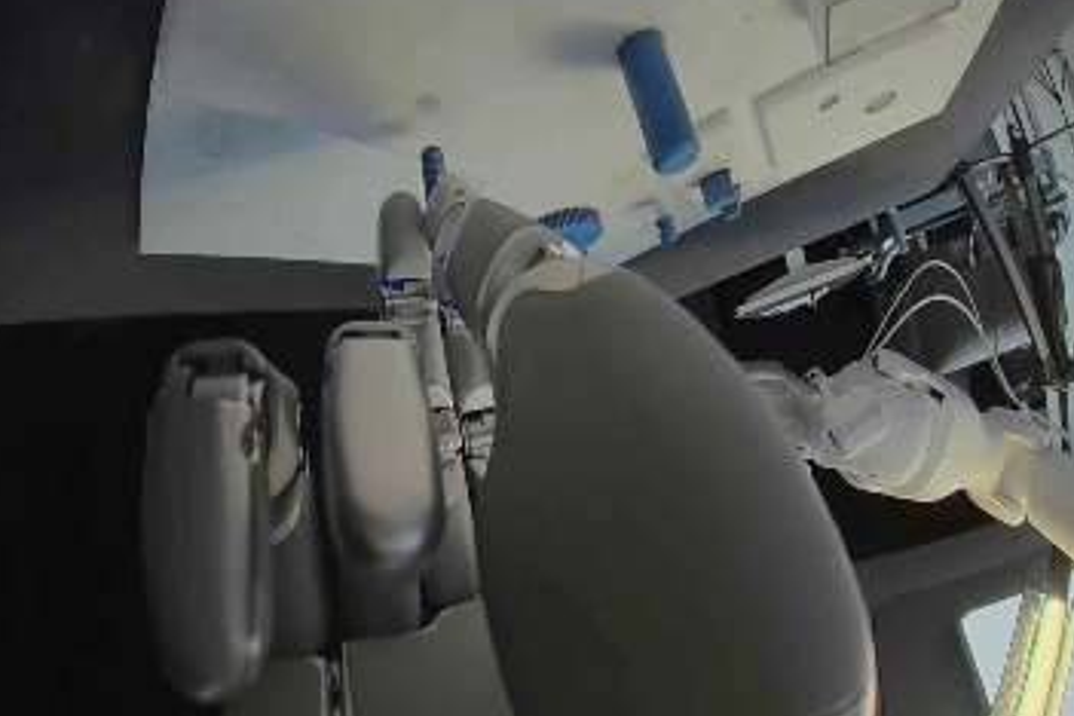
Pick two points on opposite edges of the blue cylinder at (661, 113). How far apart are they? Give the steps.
Actual span ≈ 4.0 cm
Edges: (636, 35), (680, 169)
Span in the image = √((680 − 636)² + (169 − 35)²) = 141 px
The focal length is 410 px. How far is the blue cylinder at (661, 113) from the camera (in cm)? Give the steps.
Depth = focal length × actual span / span in the image = 410 × 4.0 / 141 = 11.6 cm
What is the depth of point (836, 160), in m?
0.31
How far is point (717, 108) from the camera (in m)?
0.19
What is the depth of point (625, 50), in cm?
12.4
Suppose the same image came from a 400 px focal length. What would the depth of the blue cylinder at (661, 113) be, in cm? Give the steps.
Depth = focal length × actual span / span in the image = 400 × 4.0 / 141 = 11.3 cm
